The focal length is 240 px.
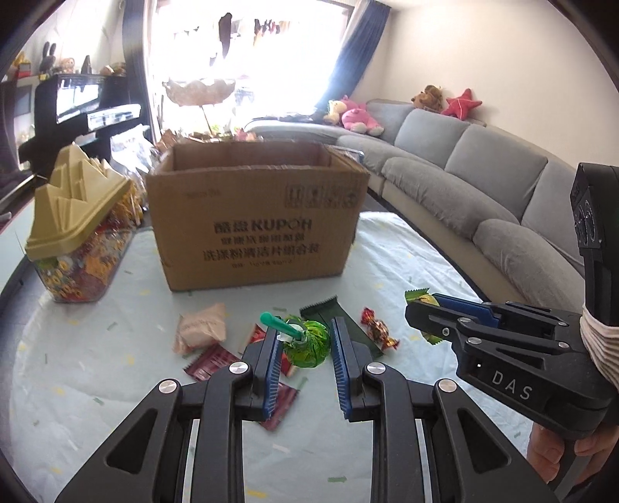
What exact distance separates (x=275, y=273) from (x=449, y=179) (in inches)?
41.41

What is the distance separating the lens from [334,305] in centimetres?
27.0

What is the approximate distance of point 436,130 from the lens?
1.453 metres

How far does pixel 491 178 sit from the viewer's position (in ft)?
3.531

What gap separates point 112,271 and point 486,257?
107.5cm

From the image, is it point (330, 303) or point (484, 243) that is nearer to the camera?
point (330, 303)

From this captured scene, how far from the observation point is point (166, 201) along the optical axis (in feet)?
0.613

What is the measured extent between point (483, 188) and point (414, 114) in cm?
101.6

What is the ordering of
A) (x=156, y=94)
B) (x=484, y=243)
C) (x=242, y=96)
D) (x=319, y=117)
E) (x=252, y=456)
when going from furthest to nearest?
(x=242, y=96), (x=156, y=94), (x=319, y=117), (x=484, y=243), (x=252, y=456)

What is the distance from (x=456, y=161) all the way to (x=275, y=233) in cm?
164.2

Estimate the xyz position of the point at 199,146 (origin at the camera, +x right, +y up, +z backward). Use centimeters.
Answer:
(-15.1, 16.4, -28.2)

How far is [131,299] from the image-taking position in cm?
23.5

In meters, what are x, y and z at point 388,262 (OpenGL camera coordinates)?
(0.131, 0.001, -0.368)

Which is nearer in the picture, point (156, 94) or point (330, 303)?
point (330, 303)

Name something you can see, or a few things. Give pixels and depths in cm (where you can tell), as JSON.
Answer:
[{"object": "beige peaked lid", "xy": [73, 231]}, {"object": "green-wrapped lollipop", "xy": [307, 346], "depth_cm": 10.8}, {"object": "pink pouch", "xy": [201, 329], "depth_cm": 19.3}, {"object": "open cardboard box", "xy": [255, 220], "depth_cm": 23.0}, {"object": "grey sofa", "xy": [483, 185], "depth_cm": 113.2}]

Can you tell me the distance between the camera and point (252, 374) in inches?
2.99

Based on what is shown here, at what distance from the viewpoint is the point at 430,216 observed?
3.243ft

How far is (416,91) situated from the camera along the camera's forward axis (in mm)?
1767
